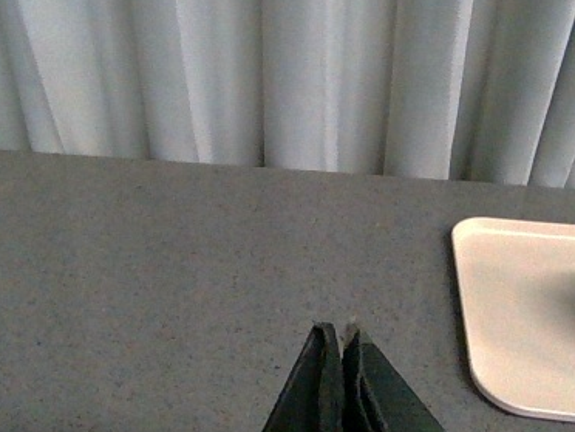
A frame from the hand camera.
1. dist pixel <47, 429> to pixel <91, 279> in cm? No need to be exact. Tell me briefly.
The distance is about 15 cm.
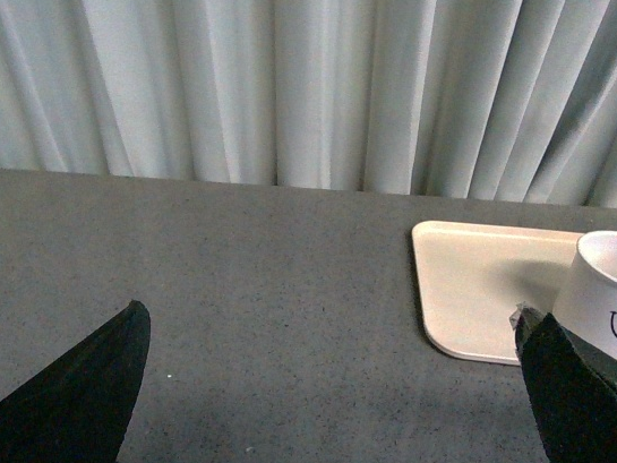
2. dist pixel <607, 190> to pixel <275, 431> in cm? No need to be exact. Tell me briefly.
The distance is about 61 cm.
